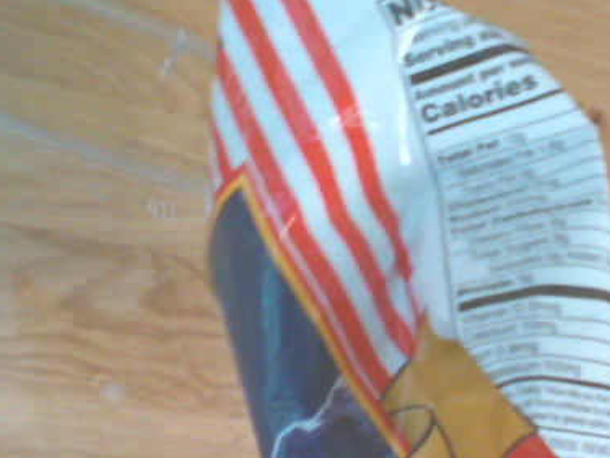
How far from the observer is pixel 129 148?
0.34 metres

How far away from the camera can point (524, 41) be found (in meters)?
0.41

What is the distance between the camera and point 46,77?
1.087ft

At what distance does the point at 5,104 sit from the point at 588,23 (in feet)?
0.80

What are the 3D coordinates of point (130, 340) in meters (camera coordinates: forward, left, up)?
(0.324, 0.056, -0.036)

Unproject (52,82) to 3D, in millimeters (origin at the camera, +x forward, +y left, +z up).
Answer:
(332, 82, 48)

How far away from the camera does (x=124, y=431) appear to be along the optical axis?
31.8cm

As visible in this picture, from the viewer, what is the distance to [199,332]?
1.092 feet

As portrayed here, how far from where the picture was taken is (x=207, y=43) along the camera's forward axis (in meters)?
0.35

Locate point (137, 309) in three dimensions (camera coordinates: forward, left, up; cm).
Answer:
(32.7, 5.4, -2.6)

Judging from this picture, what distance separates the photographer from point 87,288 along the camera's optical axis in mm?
322

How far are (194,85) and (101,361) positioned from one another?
100 millimetres

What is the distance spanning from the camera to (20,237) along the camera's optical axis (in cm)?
31.8

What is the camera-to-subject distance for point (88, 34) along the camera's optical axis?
0.34 metres

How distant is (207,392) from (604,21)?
23.9 centimetres

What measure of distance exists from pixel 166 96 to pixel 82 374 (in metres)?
0.10

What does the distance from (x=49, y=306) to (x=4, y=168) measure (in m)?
0.05
